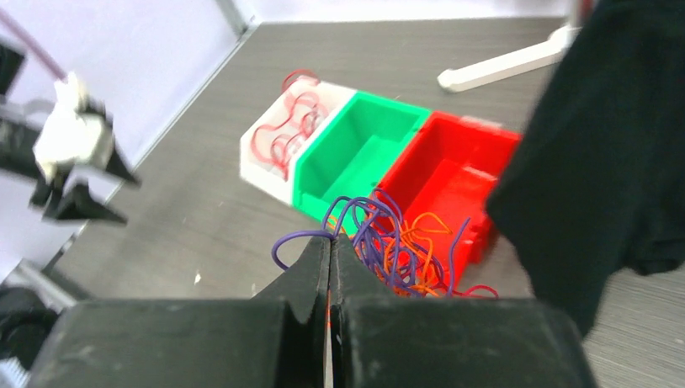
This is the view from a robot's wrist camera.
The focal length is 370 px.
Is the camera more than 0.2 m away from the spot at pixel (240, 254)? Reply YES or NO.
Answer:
YES
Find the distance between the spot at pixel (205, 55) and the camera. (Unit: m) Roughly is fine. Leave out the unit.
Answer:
0.91
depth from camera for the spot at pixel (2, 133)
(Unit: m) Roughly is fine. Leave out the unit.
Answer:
0.33
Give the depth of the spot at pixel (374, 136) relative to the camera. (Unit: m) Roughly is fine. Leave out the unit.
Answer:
0.55
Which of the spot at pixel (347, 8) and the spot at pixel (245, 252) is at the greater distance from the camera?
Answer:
spot at pixel (347, 8)
